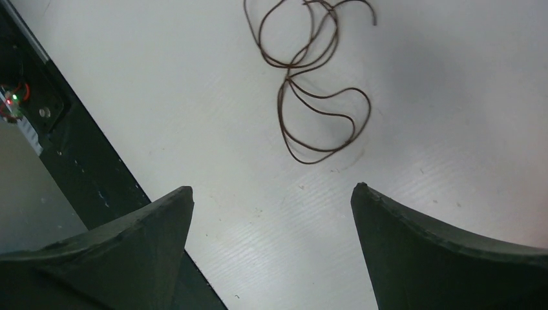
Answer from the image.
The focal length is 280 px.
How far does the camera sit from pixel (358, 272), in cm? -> 26.5 cm
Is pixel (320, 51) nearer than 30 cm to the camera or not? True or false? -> true
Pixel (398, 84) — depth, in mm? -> 221 mm
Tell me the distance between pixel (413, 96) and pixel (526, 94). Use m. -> 0.072 m
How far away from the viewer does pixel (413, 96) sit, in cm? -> 21.9 cm
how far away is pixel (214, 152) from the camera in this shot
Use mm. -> 295 mm
